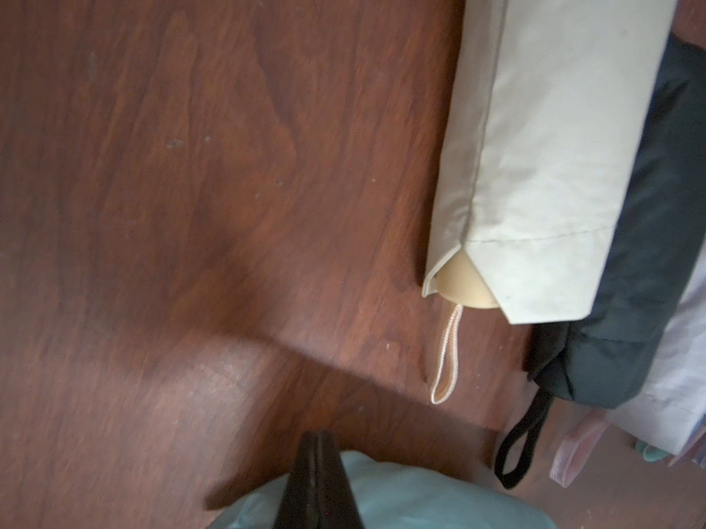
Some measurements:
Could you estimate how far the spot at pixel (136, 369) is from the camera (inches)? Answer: 3.9 in
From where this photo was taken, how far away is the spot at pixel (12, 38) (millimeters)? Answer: 69 mm
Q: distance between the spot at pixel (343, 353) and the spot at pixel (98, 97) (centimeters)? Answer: 12.3 cm
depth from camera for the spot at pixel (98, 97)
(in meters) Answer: 0.079 m
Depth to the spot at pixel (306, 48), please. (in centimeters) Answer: 10.1 cm
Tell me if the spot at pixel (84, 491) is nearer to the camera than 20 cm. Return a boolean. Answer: true
